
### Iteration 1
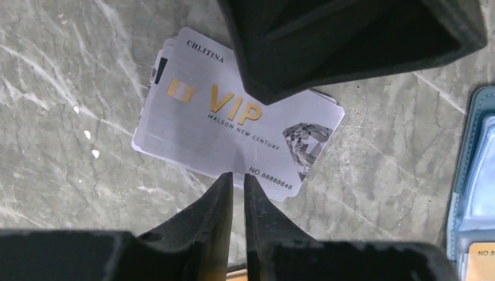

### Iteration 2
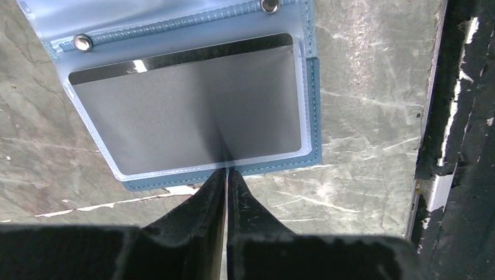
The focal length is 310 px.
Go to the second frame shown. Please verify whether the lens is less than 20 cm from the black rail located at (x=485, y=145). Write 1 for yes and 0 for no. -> 1
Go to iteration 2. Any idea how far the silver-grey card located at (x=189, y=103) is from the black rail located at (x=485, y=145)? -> 14.8 cm
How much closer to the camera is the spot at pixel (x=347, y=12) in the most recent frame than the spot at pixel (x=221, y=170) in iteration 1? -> 4.7 cm
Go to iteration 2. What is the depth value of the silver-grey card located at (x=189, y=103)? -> 12.5 cm
